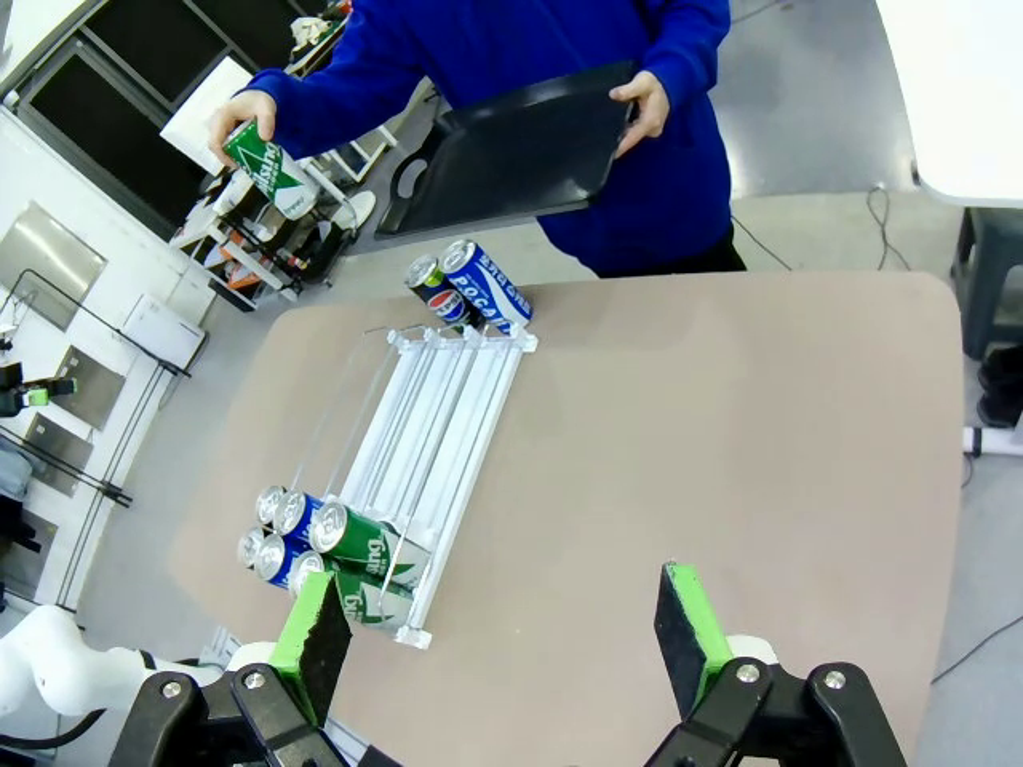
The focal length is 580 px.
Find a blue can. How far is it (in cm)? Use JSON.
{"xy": [470, 270], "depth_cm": 65.0}
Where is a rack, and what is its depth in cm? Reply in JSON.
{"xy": [417, 462], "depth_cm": 70.4}
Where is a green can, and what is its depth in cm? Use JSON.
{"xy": [342, 534], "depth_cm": 51.4}
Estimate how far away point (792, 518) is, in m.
0.441
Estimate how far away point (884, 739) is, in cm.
7.4
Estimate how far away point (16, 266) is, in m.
2.895
